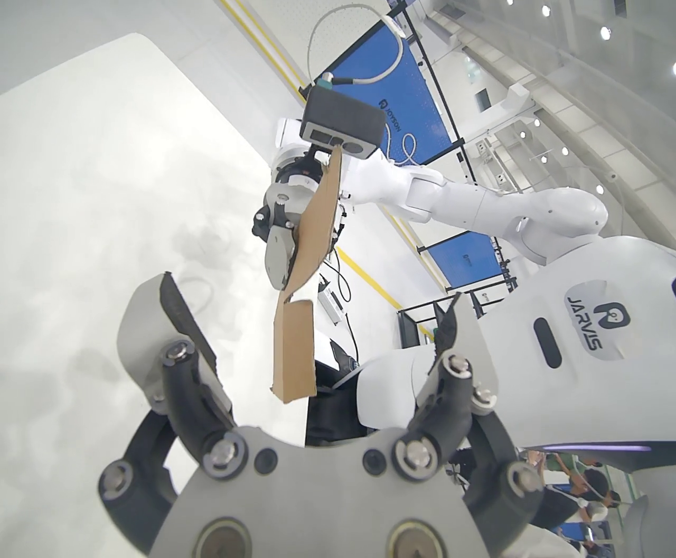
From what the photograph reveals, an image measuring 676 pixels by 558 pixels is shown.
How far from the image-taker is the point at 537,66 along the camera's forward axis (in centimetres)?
386.4

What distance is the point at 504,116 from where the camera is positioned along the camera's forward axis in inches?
167.65

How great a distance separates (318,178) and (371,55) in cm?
285.5

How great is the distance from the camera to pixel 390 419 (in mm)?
549

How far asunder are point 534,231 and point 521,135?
19.399 ft

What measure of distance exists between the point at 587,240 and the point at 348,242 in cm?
193.6

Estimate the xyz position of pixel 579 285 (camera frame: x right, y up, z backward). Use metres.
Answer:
(0.332, -0.003, -0.308)

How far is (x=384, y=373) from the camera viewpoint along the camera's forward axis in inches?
23.48

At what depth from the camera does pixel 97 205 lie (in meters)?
0.302

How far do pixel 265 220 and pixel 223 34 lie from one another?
2.564 metres

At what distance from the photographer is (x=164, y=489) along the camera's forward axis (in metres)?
0.065

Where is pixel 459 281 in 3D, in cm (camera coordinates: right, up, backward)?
(227.7, 3.3, -419.6)

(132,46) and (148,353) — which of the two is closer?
(148,353)

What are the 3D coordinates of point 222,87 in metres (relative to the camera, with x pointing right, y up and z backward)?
(-0.670, 1.298, -1.616)

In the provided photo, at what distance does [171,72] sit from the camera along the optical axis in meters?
0.469

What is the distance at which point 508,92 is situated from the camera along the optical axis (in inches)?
162.22

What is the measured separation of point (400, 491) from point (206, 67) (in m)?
2.220

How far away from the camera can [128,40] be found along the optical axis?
0.405 metres

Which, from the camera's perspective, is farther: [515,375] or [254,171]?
[254,171]

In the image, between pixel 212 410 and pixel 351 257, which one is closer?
pixel 212 410

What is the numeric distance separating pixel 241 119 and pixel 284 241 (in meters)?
1.899

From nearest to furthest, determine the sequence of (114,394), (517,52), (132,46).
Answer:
(114,394) < (132,46) < (517,52)

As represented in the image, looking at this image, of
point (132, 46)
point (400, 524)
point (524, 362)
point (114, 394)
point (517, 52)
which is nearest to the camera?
point (400, 524)
